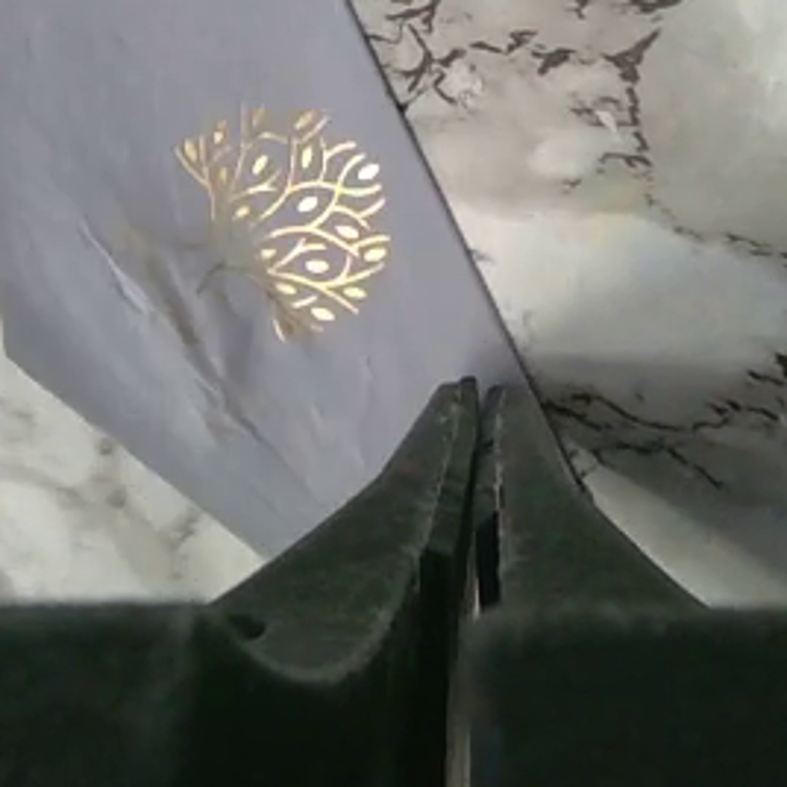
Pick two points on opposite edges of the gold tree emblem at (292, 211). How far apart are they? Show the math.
Real span ~ 3.4 cm
Endpoints: (264, 110), (325, 328)
Span in pixels = sqrt((325 - 264)**2 + (328 - 110)**2) = 226 px
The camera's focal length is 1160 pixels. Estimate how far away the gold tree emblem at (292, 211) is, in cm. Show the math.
Distance = focal length * real span / span in pixels = 1160 * 3.4 / 226 = 17.5 cm
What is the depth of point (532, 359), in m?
0.150
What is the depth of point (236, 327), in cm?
19.1
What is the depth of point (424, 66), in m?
0.142
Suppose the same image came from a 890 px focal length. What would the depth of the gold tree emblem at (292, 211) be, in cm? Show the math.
Distance = focal length * real span / span in pixels = 890 * 3.4 / 226 = 13.4 cm
